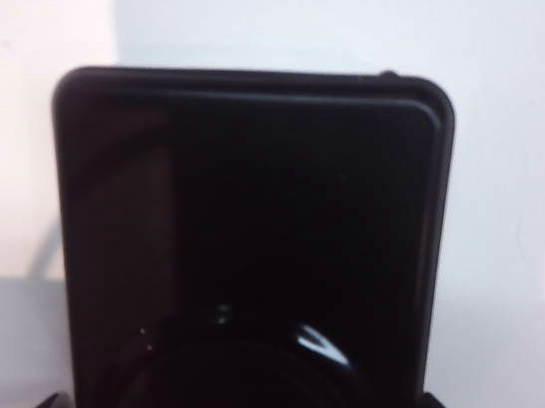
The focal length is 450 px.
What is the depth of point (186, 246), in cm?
8.3
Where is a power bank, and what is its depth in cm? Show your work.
Position in the image: (249, 244)
Edge pixels: (66, 265), (436, 263)
Size in pixels = sqrt((436 - 66)^2 + (265 - 263)^2) = 370 px
Real size ≈ 7.0 cm
Distance from the camera = focal length * real size / size in pixels = 450 * 7.0 / 370 = 8.5 cm
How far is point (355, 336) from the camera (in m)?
0.085
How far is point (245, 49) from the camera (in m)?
0.088
